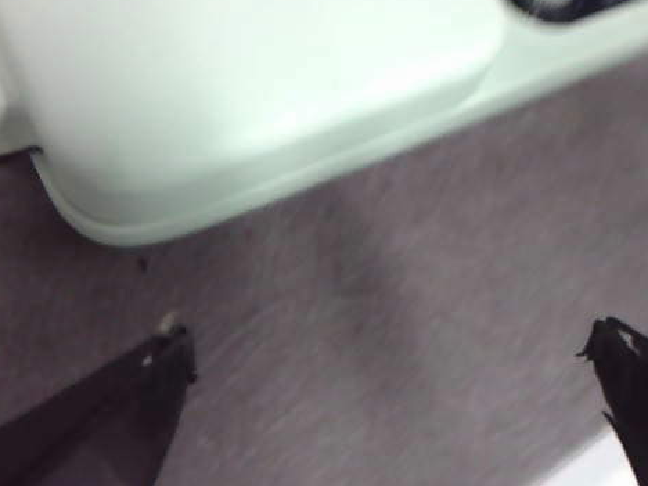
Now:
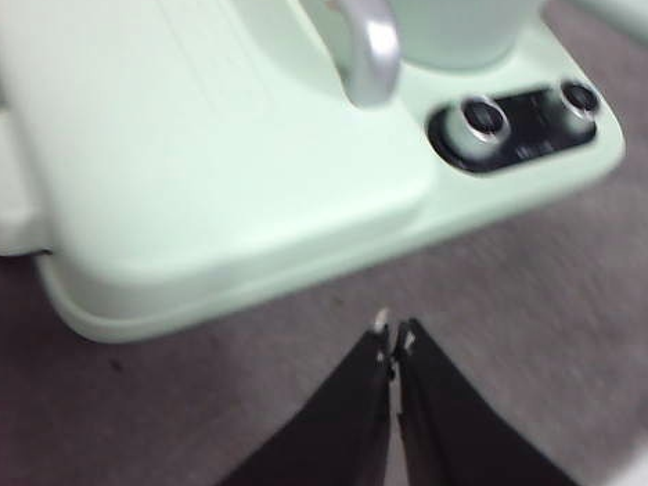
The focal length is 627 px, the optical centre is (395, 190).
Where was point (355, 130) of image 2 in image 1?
out of view
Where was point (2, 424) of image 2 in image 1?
[23, 330]
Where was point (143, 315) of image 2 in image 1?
[155, 221]
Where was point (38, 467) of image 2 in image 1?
[67, 374]
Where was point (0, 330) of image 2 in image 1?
[9, 227]
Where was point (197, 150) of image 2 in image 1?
[199, 14]
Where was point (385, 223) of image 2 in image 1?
[441, 100]
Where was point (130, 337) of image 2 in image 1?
[147, 242]
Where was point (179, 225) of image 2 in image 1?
[183, 116]
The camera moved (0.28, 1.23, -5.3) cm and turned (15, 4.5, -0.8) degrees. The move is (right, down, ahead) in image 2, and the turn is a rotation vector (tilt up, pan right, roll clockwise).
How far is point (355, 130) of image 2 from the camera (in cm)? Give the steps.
Same point in image 1: out of view, so can't triangulate
Estimated depth: about 28.7 cm
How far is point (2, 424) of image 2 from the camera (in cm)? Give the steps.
Same point in image 1: (23, 330)
Lens distortion: small
Corrected for the turn = (23, 330) rotated by (-15, -4.5, 0.8) degrees = (-95, 525)
Disparity in y = 525 - 424 = 101 px
Pixels from centre = 525 - 190 = 335 px
Depth = (focal length * move down - pixels from centre * move ahead) / disparity = (627 * 1.23 - 335 * (-5.3)) / 101 = (771.21 - (-1775.5)) / 101 = 2546.71 / 101 = 25.2 cm
